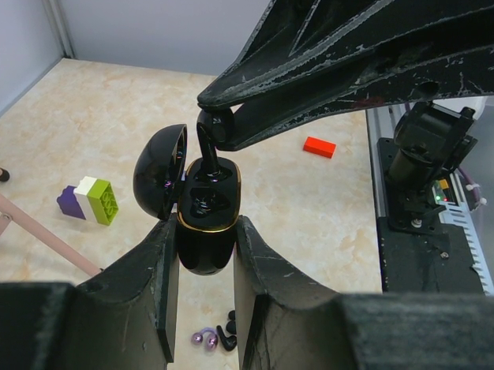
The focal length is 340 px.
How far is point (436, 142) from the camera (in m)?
0.428
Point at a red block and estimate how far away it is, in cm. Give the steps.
Location: (319, 147)
Edges: (304, 142), (334, 151)
Apparent span = sqrt((334 - 304)^2 + (151 - 142)^2) = 31 px
Physical span: about 5.1 cm
Depth = focal length * physical span / apparent span = 340 * 5.1 / 31 = 55.9 cm
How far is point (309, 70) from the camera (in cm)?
12.1
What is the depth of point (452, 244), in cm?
45.7
